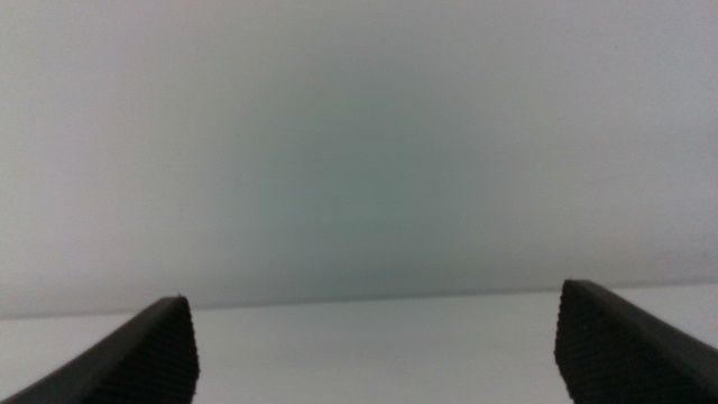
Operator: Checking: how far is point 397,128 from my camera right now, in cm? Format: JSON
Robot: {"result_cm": 61.8}
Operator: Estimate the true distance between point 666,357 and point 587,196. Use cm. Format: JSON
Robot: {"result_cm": 62.0}
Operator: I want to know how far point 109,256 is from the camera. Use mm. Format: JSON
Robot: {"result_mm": 667}
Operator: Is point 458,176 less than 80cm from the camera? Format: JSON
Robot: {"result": true}
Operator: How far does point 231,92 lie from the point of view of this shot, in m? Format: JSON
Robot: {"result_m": 0.599}
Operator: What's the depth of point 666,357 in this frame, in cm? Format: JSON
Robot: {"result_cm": 8.1}
